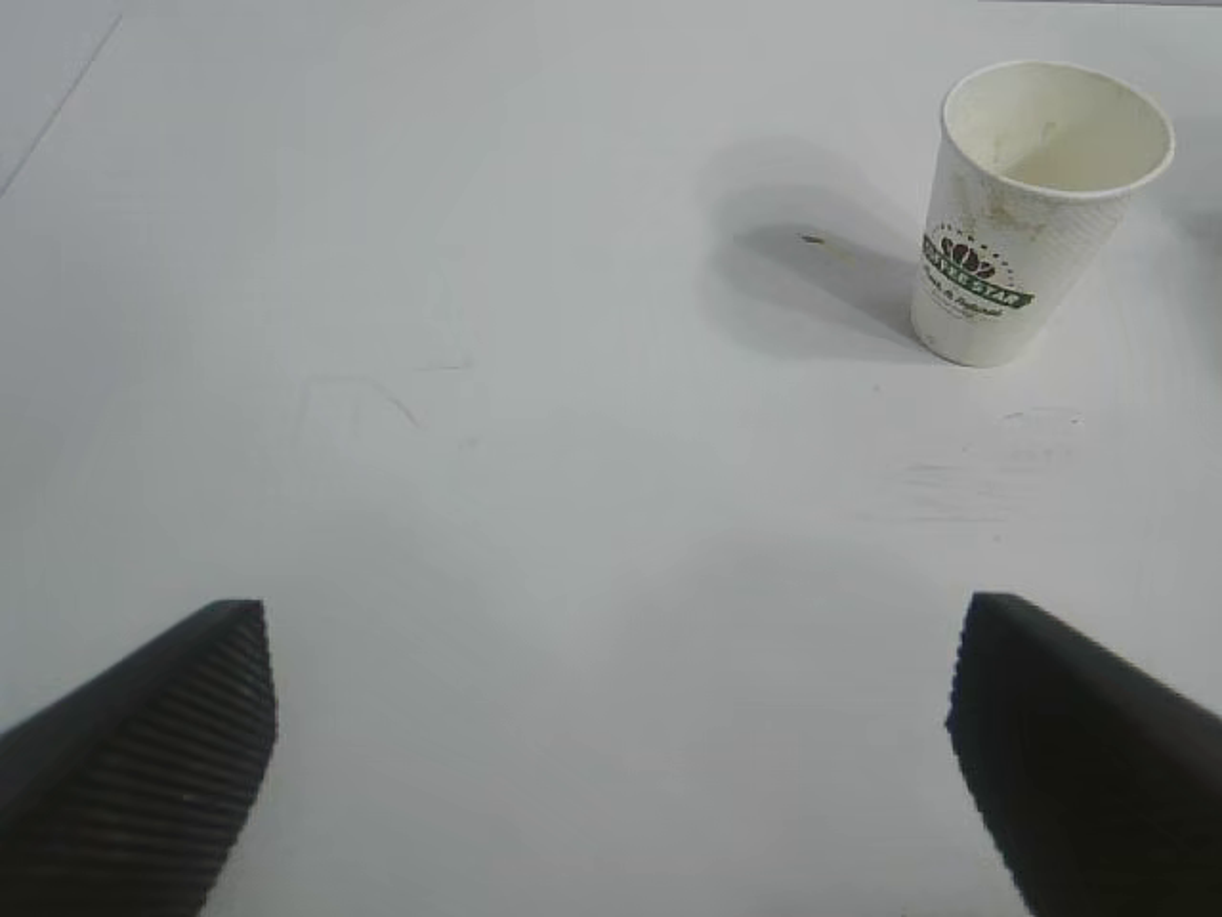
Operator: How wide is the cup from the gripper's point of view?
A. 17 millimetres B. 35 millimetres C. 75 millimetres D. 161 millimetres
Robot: C
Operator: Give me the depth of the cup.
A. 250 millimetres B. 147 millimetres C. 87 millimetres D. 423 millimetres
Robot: D
